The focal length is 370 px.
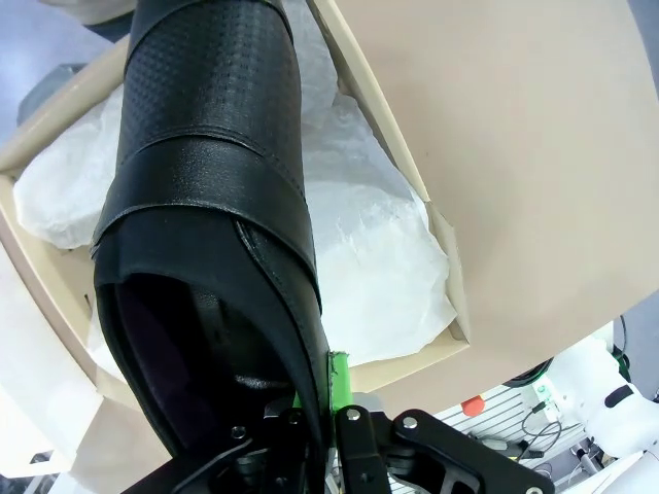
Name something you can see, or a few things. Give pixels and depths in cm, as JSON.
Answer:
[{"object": "box", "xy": [373, 114], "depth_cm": 24.4}, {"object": "shoe", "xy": [207, 197], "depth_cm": 8.6}]

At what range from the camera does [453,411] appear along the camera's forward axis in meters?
0.652

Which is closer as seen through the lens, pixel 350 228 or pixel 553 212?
pixel 350 228

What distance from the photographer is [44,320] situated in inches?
16.47

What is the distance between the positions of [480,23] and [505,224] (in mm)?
227

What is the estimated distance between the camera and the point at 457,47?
32.7 cm

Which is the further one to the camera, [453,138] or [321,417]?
[453,138]

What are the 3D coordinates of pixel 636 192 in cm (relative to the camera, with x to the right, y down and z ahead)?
(42.5, -8.8, 38.4)

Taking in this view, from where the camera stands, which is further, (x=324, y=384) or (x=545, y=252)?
(x=545, y=252)

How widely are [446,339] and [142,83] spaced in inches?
15.82

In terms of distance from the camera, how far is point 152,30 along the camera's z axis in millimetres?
110

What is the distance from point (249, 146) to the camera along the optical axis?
0.099m

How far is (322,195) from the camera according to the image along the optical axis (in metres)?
0.293

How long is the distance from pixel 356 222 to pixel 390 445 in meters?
0.187

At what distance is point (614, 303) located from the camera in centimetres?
44.2

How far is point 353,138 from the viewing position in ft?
0.971

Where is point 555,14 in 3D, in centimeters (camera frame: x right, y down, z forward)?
(26.3, -28.0, 30.9)

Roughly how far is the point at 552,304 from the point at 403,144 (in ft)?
1.119
